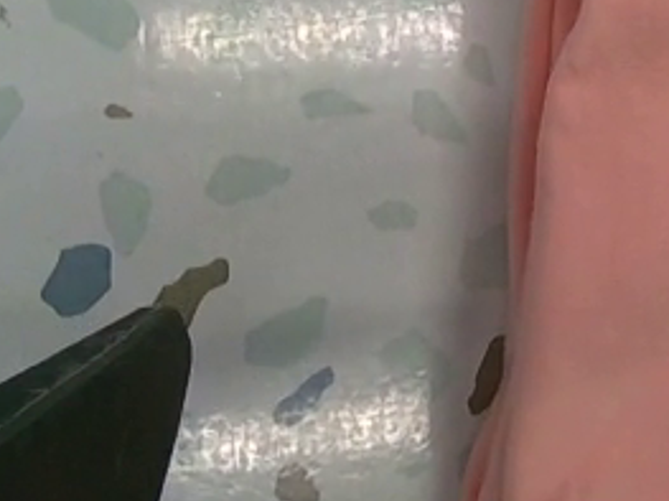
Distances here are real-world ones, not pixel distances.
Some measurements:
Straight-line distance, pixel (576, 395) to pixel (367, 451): 5.0 centimetres.
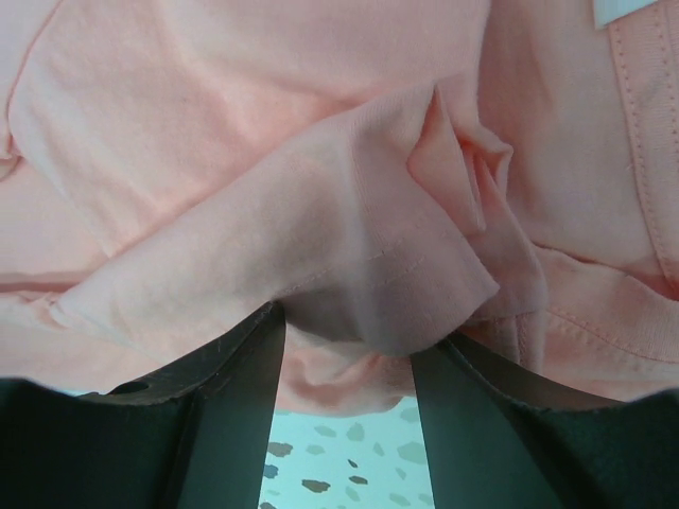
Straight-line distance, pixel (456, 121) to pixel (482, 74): 1.3 centimetres.
